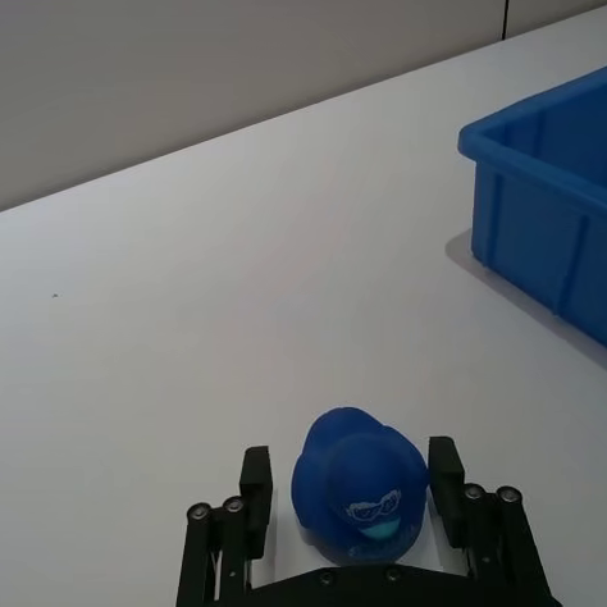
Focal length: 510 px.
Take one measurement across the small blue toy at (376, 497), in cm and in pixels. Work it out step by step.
True size ≈ 4.6 cm
Edges: (294, 465), (423, 516)
Size in pixels = sqrt((423 - 294)^2 + (516 - 465)^2) = 139 px
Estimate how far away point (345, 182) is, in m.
0.349
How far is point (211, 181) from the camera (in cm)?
37.1
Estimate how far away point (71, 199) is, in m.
0.376
